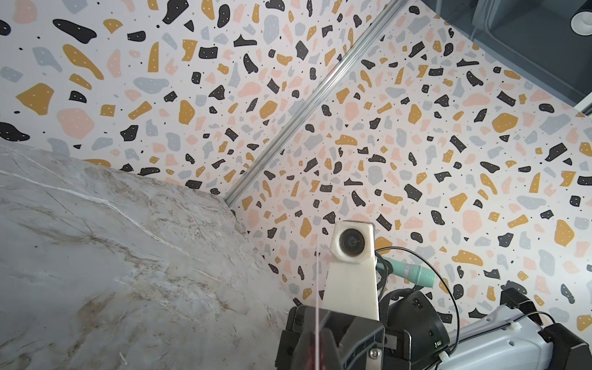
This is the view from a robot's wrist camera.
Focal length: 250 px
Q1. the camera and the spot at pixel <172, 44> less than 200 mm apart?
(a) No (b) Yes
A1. (a)

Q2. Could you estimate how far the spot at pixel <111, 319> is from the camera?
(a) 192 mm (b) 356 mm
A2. (b)

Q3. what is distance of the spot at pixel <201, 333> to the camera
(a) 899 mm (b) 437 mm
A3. (b)

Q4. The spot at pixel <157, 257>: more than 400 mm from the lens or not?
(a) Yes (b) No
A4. (a)

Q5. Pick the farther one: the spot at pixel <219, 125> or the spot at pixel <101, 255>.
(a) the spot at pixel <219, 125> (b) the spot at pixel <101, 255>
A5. (a)

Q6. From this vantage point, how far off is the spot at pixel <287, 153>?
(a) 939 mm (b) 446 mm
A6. (a)

